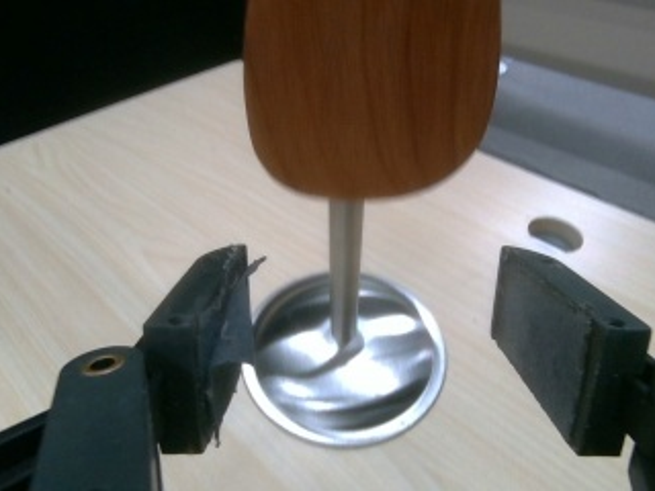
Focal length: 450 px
The z-distance from the camera to the surface at (x=537, y=266) is 0.089 metres.
As the crow flies, the surface at (x=443, y=348) to the surface at (x=537, y=266) is 0.249 metres.
Going straight from the surface at (x=527, y=420) to the surface at (x=537, y=224) covers 0.213 metres.
The direct distance between the surface at (x=19, y=236) and the surface at (x=437, y=281) works out to 0.374 metres.
